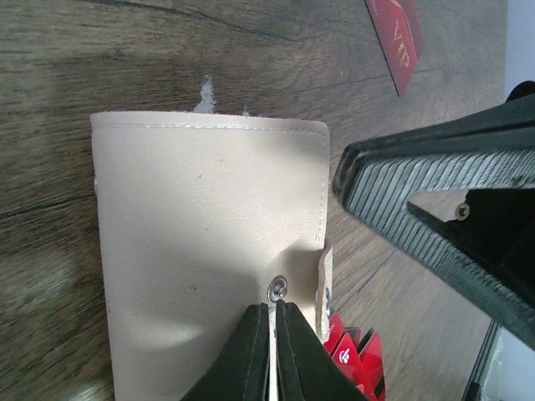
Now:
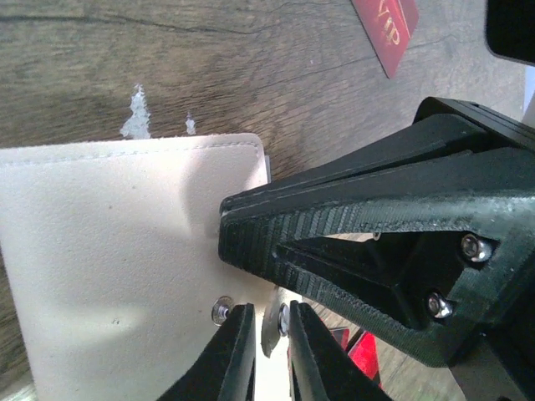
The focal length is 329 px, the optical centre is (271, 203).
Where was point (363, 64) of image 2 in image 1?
[380, 81]
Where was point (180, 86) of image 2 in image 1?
[240, 80]
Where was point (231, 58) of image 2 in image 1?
[281, 61]
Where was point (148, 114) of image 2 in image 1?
[214, 101]
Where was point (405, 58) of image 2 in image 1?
[413, 80]
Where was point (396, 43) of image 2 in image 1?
[406, 65]
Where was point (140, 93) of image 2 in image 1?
[209, 82]
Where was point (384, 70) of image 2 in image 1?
[396, 88]
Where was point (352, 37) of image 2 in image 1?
[373, 55]
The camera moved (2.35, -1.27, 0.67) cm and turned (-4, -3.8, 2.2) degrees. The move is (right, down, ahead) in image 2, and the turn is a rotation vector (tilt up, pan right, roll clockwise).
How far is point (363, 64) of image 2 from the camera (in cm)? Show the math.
Same point in image 1: (380, 81)
Lens distortion: small
Corrected for the turn = (380, 81) rotated by (4, 3.8, -2.2) degrees = (403, 46)
Shift in x = 403 - 363 = 40 px
Pixels from centre = 403 - 271 = 132 px
Depth = (focal length * move right - pixels from centre * move ahead) / shift = (329 * 2.35 - 132 * 0.67) / 40 = (773.15 - 88.44) / 40 = 684.71 / 40 = 17.1 cm
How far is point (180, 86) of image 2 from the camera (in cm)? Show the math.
Same point in image 1: (240, 80)
Lens distortion: small
Corrected for the turn = (240, 80) rotated by (4, 3.8, -2.2) degrees = (256, 55)
Shift in x = 256 - 180 = 76 px
Pixels from centre = 256 - 271 = -15 px
Depth = (focal length * move right - pixels from centre * move ahead) / shift = (329 * 2.35 - (-15) * 0.67) / 76 = (773.15 - (-10.05)) / 76 = 783.2 / 76 = 10.3 cm
